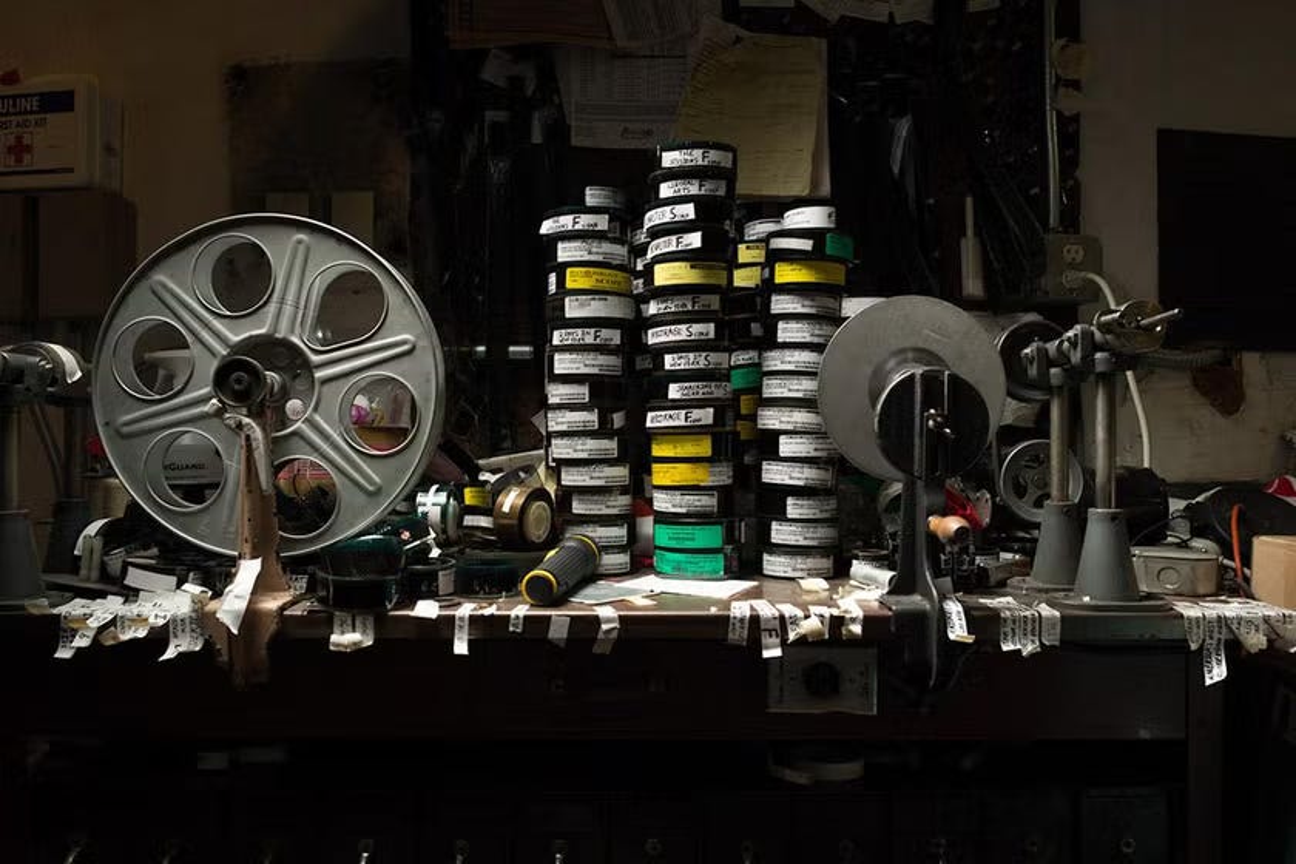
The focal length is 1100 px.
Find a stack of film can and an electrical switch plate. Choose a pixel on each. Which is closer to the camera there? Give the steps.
Stack of film can: at (691, 358), depth ≈ 130.2 cm
Electrical switch plate: at (824, 679), depth ≈ 117.1 cm
Comparison: 117.1 < 130.2
Closer: electrical switch plate
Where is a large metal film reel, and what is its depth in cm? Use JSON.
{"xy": [295, 338], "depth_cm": 123.5}
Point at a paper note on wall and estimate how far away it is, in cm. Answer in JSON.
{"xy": [761, 107], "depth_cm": 163.9}
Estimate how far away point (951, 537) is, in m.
1.179
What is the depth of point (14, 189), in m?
1.666
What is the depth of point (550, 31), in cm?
163.5
